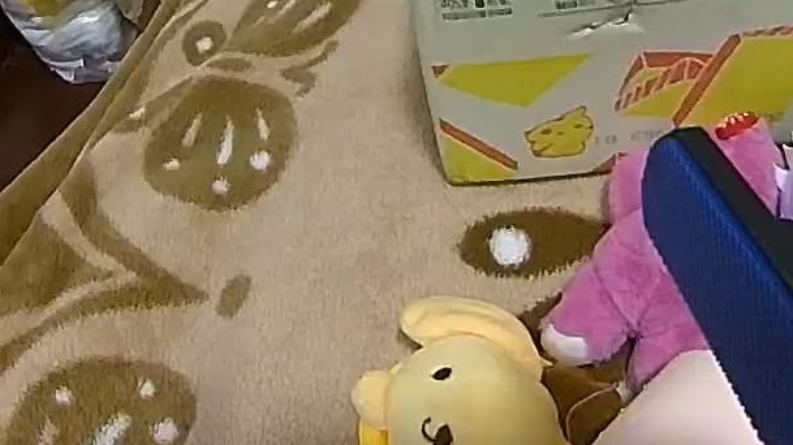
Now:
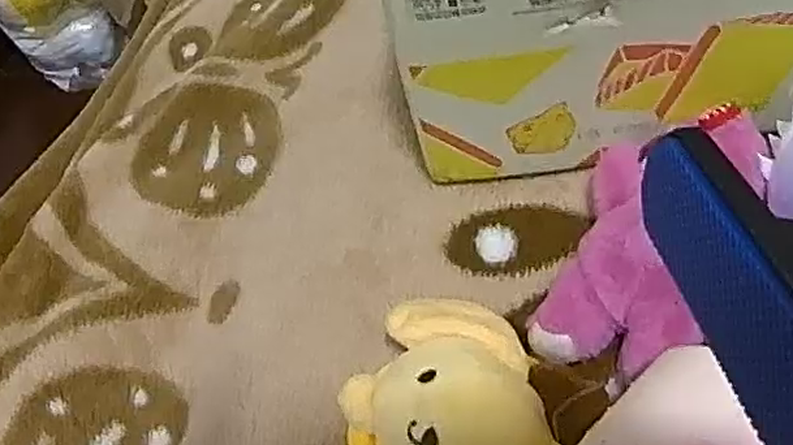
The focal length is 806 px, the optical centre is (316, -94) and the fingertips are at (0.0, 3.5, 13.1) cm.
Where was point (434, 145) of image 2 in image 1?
[452, 145]
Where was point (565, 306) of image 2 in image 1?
[579, 309]
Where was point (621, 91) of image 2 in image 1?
[641, 98]
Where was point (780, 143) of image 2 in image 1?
out of view
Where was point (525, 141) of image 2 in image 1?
[543, 144]
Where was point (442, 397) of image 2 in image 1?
[456, 395]
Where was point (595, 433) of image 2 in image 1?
[608, 435]
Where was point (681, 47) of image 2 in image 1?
[701, 55]
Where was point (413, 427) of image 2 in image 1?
[427, 424]
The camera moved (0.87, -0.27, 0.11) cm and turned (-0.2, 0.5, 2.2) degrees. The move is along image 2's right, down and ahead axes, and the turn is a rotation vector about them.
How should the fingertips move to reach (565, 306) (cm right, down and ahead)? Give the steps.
Match in image 1: (579, 309)
Lens distortion: too large to triangulate
Depth ~ 24.1 cm
Right of the camera ~ 8.5 cm
Down from the camera ~ 13.7 cm
Offset = (right, down, depth) - fingertips = (8.5, 13.7, 24.1) - (0.0, 3.5, 13.1) = (8.5, 10.2, 11.0) cm
Would the fingertips close on that exact spot? no
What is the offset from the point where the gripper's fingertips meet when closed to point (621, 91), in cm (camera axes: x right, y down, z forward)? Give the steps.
Match in image 1: (641, 98)
Lens distortion: too large to triangulate
Depth ~ 29.1 cm
Right of the camera ~ 11.9 cm
Down from the camera ~ 7.2 cm
Offset = (right, down, depth) - fingertips = (11.9, 7.2, 29.1) - (0.0, 3.5, 13.1) = (11.9, 3.7, 16.0) cm
Would the fingertips close on that exact spot? no
